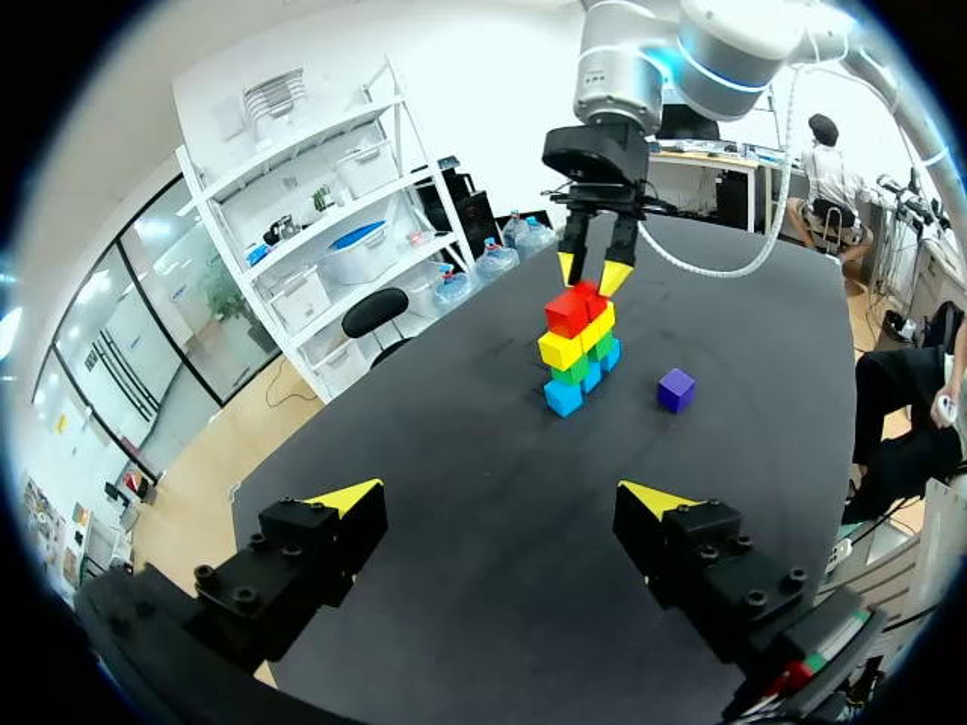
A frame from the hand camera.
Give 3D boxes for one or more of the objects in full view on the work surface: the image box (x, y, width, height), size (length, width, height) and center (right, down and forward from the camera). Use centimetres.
- purple cube: [657, 369, 38, 45]; [3.5, 3.2, 3.1]; [20.6, 3.4, 29.5] cm
- blue cube: [544, 379, 39, 38]; [3.8, 2.3, 3.2]; [8.8, 4.3, 34.2] cm

